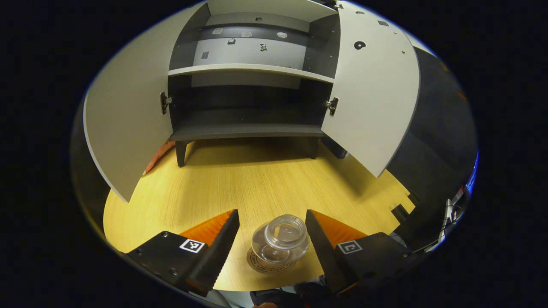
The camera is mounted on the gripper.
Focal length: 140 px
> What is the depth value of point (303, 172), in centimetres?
Roughly 40.8cm.
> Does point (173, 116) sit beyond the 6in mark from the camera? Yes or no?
Yes.
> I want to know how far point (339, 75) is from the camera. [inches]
Roughly 10.8in.
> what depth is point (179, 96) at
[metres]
Roughly 0.309m.
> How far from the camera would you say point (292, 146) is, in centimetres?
Roughly 52.5cm.
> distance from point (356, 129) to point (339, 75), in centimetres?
Roughly 18.0cm.
